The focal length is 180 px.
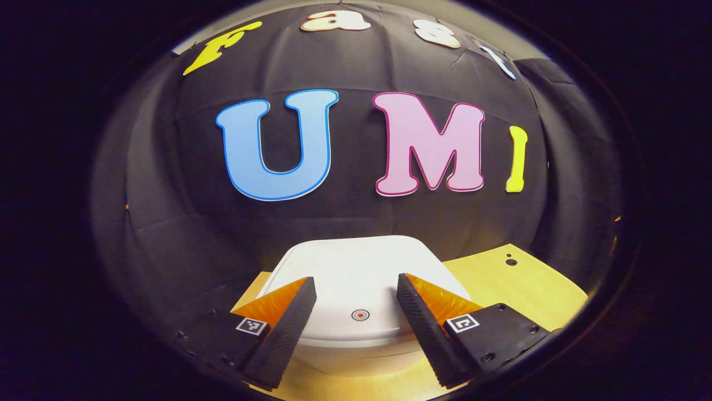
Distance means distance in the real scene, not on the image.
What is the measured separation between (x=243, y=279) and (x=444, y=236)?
2.602 ft

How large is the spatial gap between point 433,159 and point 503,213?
442 mm

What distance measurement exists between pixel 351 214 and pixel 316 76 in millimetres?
433

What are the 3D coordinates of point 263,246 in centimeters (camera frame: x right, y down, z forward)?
(-30.0, 15.0, 51.0)

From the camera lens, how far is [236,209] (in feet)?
1.440

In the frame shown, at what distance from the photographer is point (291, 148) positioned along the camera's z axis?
389mm

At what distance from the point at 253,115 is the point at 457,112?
54.6 centimetres

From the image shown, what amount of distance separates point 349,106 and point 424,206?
0.371 meters

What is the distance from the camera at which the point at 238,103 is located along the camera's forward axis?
0.313 m

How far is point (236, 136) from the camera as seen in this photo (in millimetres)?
350

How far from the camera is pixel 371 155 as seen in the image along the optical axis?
16.47 inches

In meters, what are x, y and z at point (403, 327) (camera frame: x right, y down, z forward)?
(0.036, 0.108, 0.104)

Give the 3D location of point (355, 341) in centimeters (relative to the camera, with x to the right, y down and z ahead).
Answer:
(-0.1, 11.8, 9.9)

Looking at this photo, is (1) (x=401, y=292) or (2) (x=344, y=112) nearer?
(1) (x=401, y=292)

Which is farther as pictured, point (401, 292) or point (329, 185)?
point (329, 185)

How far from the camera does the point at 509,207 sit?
527 mm

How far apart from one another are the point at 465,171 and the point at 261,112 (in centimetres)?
58.8

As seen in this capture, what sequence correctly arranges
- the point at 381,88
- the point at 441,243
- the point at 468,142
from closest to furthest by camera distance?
the point at 381,88 < the point at 468,142 < the point at 441,243

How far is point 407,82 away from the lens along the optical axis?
0.347m

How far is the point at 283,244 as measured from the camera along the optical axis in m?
0.510

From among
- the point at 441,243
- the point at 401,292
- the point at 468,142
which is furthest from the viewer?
the point at 441,243

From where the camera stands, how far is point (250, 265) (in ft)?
1.788

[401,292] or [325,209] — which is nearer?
[401,292]
